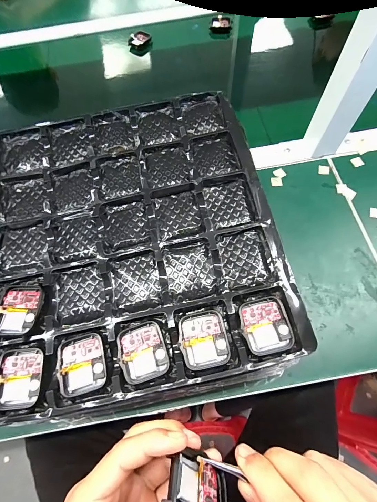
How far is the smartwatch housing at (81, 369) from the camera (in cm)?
21.0
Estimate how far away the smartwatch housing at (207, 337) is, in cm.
21.2
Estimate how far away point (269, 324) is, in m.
0.207
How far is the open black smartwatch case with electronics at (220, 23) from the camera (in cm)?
56.5
